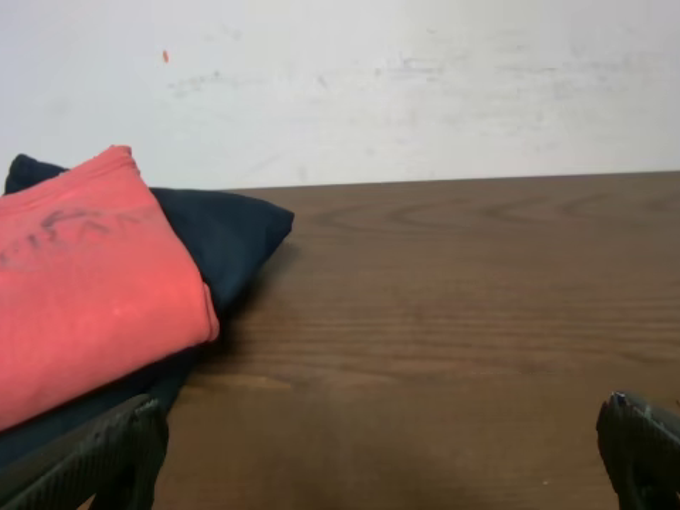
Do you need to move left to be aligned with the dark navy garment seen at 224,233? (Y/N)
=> Y
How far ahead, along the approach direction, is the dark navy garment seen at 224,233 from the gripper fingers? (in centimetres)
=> The gripper's remaining advance to be level with the dark navy garment seen at 224,233 is 26.8 cm.
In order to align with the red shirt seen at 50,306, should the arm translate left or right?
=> Aligning the TCP with the red shirt seen at 50,306 requires a shift to the left.
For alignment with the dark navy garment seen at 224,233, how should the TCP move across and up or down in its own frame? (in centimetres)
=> In the tool frame, pointing the fingers straight at the dark navy garment seen at 224,233 calls for a shift of 12.8 cm left and 7.3 cm down.
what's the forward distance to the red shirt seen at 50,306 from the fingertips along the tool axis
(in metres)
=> For the fingertips to be even with the red shirt seen at 50,306, the arm must advance 0.134 m.
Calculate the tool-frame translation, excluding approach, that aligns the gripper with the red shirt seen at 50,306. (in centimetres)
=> In the gripper's frame, pointing the fingers straight at the red shirt seen at 50,306 calls for a shift of 17.7 cm left and 5.8 cm down.
